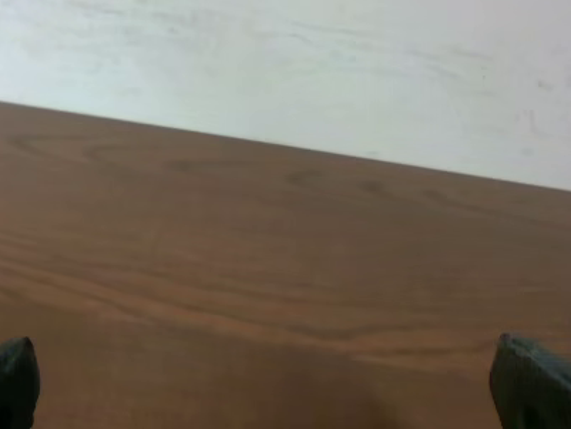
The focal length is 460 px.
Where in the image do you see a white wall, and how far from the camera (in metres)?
(279, 36), 0.540 metres

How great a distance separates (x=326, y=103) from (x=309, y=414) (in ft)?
1.301

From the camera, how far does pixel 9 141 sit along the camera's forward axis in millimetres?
507

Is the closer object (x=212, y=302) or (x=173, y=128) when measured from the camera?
(x=212, y=302)

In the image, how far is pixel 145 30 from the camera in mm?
541

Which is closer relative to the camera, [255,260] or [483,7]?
[255,260]

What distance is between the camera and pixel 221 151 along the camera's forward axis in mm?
566

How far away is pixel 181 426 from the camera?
261 mm

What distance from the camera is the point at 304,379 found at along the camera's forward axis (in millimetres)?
302

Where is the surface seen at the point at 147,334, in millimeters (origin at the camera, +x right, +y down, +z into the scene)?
(-94, 82, 312)

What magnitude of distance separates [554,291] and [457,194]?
0.560ft

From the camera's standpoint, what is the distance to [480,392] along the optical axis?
1.043 ft

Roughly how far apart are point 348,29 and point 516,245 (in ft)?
0.982

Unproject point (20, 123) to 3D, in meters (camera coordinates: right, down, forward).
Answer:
(-0.328, -0.113, 0.550)

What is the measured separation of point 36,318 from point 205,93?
360mm

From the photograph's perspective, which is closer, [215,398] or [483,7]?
[215,398]

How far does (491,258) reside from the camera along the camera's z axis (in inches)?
18.14

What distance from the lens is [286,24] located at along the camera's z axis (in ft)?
1.747
